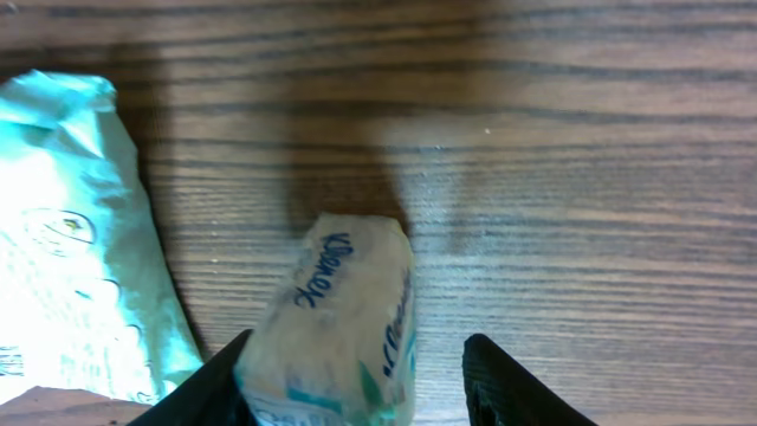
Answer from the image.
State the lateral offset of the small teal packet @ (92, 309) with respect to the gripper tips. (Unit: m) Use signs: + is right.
-0.069
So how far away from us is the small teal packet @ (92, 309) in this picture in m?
0.092
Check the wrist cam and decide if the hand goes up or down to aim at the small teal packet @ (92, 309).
up
